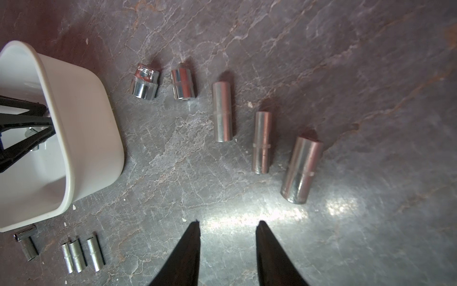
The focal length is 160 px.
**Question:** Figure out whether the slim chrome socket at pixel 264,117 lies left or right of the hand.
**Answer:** In the photo, the slim chrome socket at pixel 264,117 is found to the right of the gripper.

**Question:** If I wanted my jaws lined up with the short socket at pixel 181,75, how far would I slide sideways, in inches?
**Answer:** For the fingers to line up with the short socket at pixel 181,75, the hand should shift 1.6 in left.

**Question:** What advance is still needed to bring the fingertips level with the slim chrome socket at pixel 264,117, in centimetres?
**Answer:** Along the tool axis, the slim chrome socket at pixel 264,117 sits beyond the tool tip by 5.9 cm.

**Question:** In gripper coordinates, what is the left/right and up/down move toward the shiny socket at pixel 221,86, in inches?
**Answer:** To line the gripper up with the shiny socket at pixel 221,86 in its own frame, it should move 0.2 in left and 2.6 in up.

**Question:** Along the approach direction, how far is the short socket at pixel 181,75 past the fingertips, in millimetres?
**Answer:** Ignoring sideways offset, the short socket at pixel 181,75 is ahead of the fingertips along the tool axis by 93 mm.

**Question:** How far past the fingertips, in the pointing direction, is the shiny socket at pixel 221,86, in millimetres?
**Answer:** Only counting the approach direction, the shiny socket at pixel 221,86 is forward of the fingertip plane by 78 mm.

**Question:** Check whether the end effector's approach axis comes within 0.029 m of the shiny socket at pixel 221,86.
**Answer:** no

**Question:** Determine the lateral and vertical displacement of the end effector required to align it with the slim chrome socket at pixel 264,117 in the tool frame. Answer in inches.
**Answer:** To center the slim chrome socket at pixel 264,117 on the tool axis, the gripper moves 1.2 in right and 1.8 in up.

